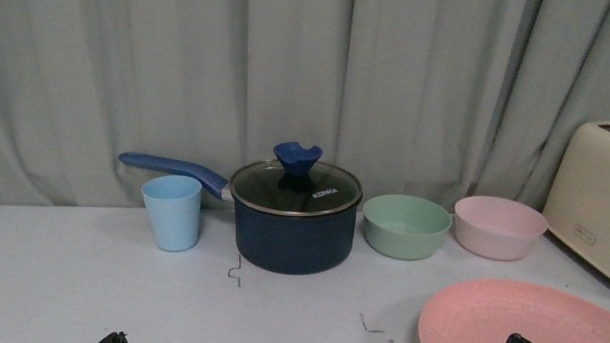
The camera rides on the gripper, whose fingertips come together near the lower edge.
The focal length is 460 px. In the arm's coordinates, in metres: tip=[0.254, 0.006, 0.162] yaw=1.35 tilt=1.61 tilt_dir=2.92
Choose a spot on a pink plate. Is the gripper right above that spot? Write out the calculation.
Pink plate: pixel (467, 320)
Spot straight below the gripper: below the image
Offset right in the image ≈ 0.217 m
Offset up in the image ≈ 0.308 m
Image right, in the arm's axes = (cos(yaw), sin(yaw)) = (cos(1.35), sin(1.35)) = (0.219, 0.976)
Image up, in the arm's axes = (-sin(yaw), cos(yaw)) = (-0.976, 0.219)
Move = offset right × image right + offset up × image up = 0.217 × (0.219, 0.976) + 0.308 × (-0.976, 0.219) = (-0.253, 0.279) m
Target = tip + move = (0.254, 0.006) + (-0.253, 0.279) = (0.001, 0.285) m
Length of the move = √((-0.253)² + 0.279²) = 0.377 m
Lined up (within 0.02 m)? 0.377 ≥ 0.02, so no
